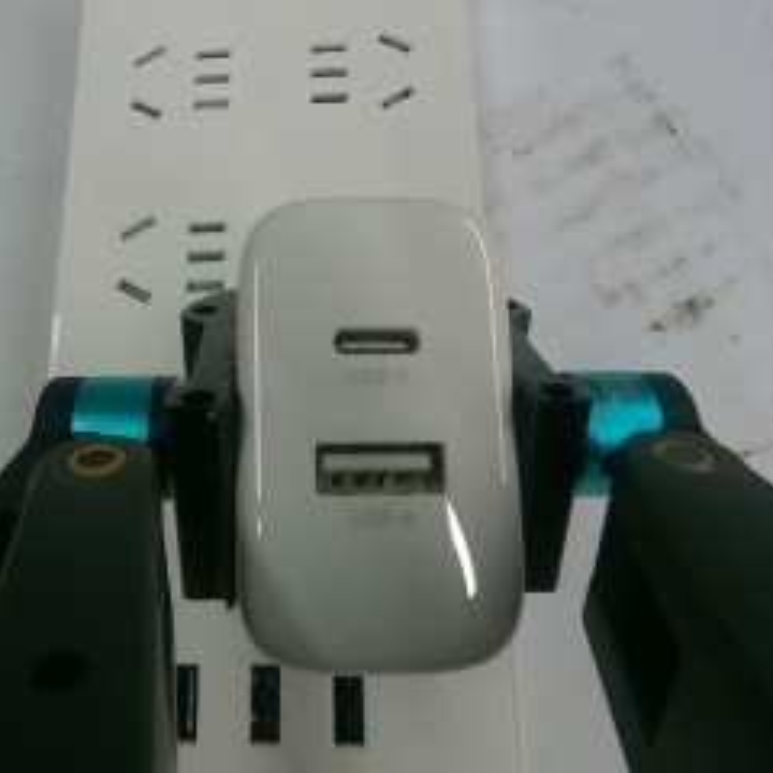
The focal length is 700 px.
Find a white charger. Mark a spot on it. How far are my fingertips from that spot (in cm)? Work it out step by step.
Where the fingertips would meet: pixel (347, 426), depth ≈ 11.2 cm
White charger: pixel (372, 426), depth ≈ 8.8 cm
Forward = object depth - fingertip depth = 8.8 - 11.2 = -2.4 cm
Right of the fingertips ≈ 0.1 cm
Down from the fingertips ≈ -0.1 cm
Total distance = sqrt(forward^2 + right^2 + down^2) = sqrt((-2.4)^2 + 0.1^2 + (-0.1)^2) = 2.4 cm
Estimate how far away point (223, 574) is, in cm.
9.1
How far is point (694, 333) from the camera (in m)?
0.160
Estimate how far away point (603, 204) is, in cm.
17.0
